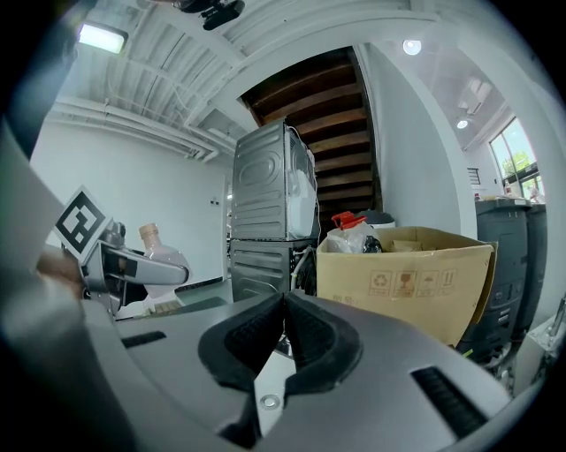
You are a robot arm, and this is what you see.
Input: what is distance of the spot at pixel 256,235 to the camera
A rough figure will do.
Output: 32 inches
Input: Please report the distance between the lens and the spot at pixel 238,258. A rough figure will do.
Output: 36 inches
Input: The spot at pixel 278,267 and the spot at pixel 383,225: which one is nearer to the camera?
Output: The spot at pixel 278,267
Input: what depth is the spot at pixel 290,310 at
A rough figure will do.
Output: 4 inches
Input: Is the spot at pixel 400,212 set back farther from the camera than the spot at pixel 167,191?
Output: No
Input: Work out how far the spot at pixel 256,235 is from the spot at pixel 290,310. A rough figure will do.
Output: 29 inches
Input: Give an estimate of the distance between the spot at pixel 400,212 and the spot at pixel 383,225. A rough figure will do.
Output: 13 inches
